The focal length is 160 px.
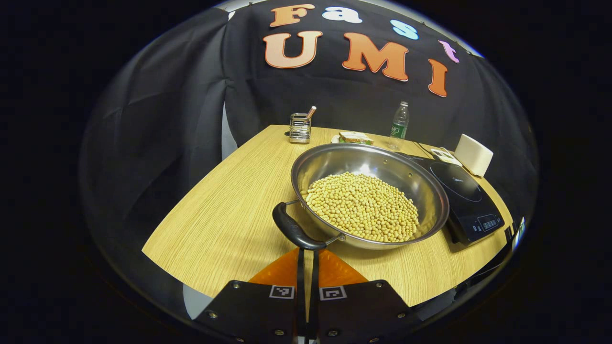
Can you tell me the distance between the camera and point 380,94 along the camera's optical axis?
622 mm

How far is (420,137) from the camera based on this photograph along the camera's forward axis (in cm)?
67.6

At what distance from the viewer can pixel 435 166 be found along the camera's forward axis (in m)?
0.320

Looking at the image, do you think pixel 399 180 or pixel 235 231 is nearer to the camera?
pixel 235 231

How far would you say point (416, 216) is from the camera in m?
0.221

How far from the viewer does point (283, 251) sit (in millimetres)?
189

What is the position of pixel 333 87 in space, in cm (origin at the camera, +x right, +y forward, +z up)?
(13.5, 65.4, 50.1)

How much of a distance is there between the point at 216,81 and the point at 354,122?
799 mm

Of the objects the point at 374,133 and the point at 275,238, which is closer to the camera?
the point at 275,238

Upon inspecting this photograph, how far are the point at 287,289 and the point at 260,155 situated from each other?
43.2cm

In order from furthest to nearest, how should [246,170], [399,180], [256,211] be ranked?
[246,170] → [399,180] → [256,211]

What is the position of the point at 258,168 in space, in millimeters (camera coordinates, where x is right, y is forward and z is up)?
(-126, 387, 18)

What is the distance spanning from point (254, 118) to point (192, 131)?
380 millimetres

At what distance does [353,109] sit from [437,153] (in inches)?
19.49

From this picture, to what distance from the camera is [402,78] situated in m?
0.517

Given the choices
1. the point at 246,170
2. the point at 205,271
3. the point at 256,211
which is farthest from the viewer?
the point at 246,170

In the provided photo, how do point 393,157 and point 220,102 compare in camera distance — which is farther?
point 220,102

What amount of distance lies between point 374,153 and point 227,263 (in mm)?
382

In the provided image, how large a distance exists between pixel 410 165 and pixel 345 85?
1.966 ft

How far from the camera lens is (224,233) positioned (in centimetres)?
20.0

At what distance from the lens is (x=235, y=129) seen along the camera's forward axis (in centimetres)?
78.7

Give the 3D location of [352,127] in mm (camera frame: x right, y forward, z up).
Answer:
(248, 777, 294)

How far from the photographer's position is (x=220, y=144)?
29.25 inches
